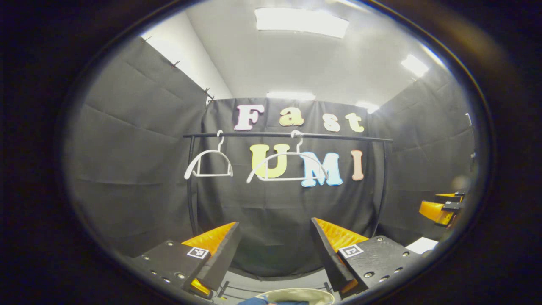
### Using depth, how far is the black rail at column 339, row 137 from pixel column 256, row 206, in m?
0.76 m

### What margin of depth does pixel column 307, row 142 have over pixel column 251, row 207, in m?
0.21 m

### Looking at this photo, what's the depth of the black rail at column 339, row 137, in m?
0.50 m

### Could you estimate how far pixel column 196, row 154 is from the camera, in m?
1.13 m

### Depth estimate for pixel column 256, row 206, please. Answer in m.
0.92 m

